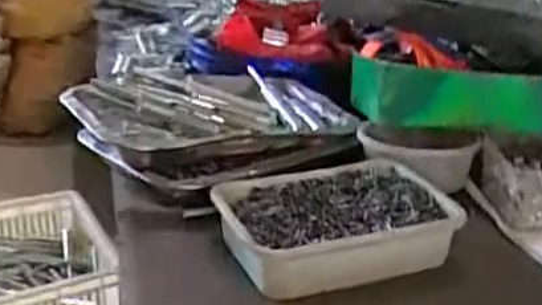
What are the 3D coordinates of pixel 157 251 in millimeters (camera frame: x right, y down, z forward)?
(-89, 78, 597)

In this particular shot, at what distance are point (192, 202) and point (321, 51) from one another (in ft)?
1.030

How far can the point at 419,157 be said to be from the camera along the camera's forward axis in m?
0.651

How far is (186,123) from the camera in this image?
752 millimetres

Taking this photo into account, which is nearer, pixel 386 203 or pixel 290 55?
pixel 386 203

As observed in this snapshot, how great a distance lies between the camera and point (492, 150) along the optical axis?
2.191 feet

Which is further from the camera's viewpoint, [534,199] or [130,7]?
[130,7]

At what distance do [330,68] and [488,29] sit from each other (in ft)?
0.620

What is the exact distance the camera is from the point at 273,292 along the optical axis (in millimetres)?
532

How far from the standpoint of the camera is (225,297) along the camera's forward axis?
1.809 ft

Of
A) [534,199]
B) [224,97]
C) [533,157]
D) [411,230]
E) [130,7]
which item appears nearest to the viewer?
[411,230]

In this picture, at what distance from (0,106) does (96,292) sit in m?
1.107

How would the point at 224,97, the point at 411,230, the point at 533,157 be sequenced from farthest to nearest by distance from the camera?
1. the point at 224,97
2. the point at 533,157
3. the point at 411,230

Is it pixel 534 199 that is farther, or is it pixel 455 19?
pixel 455 19

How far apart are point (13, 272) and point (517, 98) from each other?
2.920 ft

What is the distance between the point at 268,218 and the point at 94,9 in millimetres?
1114

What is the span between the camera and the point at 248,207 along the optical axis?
58.8 cm

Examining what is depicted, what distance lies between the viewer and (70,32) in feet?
5.603

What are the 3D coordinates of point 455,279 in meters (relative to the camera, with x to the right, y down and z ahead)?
(0.187, 0.128, 0.751)

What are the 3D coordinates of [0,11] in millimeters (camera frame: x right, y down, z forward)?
(-632, -330, 1828)

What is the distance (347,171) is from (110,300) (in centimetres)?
61.0

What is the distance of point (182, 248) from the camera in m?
0.602

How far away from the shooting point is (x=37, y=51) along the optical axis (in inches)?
72.34
